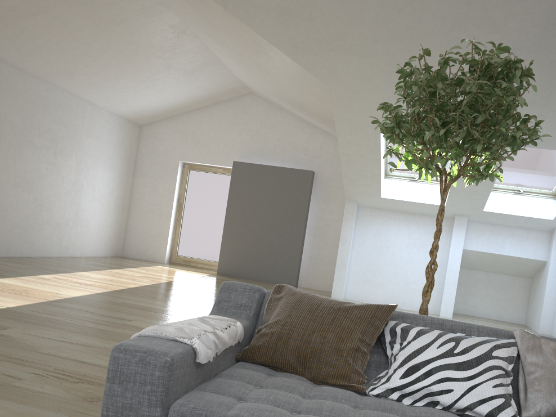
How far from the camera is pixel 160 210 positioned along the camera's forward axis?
34.9 feet

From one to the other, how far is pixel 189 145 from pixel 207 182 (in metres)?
0.83

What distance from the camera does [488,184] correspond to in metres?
7.08

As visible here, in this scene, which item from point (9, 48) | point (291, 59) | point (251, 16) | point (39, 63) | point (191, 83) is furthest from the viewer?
point (191, 83)

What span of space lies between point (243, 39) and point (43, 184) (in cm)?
434

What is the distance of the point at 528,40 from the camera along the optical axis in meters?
4.73

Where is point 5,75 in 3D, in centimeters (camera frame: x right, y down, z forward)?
(-382, -185, 754)

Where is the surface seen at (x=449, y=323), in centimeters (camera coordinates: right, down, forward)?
(72, 48, 202)

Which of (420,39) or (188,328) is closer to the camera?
(188,328)

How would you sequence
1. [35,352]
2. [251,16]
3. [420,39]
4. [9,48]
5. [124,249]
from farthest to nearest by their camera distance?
[124,249] → [9,48] → [251,16] → [420,39] → [35,352]

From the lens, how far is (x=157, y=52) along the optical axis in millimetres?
8046

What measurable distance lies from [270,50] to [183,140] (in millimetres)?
5012

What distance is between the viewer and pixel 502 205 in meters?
7.71

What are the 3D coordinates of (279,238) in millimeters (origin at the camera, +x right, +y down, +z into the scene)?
(29, 575, 9585)

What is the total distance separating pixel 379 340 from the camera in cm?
202

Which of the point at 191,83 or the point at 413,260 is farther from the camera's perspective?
the point at 191,83

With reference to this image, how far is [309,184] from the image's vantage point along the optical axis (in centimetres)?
953

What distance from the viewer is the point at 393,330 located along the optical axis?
6.42 feet

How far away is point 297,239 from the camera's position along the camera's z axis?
948 cm

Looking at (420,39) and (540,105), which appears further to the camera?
(540,105)

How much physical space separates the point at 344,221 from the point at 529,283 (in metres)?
3.55

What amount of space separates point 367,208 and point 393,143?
245 inches

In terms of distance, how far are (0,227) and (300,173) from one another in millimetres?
4977
